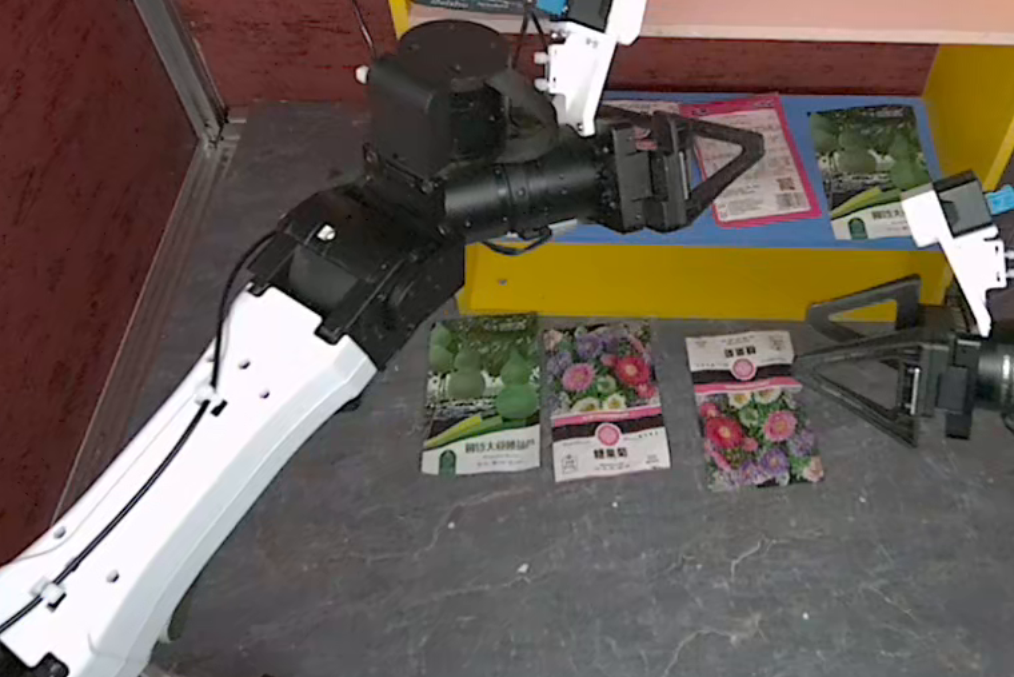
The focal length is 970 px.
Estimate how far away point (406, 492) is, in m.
0.925
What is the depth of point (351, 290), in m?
0.461
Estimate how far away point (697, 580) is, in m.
0.869
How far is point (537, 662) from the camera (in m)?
0.825
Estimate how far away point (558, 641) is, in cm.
83.5
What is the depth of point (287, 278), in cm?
47.1
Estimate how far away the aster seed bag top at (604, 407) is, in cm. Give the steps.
Endpoints: (549, 417), (659, 397)
Real size ≈ 11.3 cm
Size in the image = sqrt((659 - 549)^2 + (417 - 397)^2) = 112 px
Depth = focal length * real size / size in the image = 970 * 11.3 / 112 = 97.9 cm
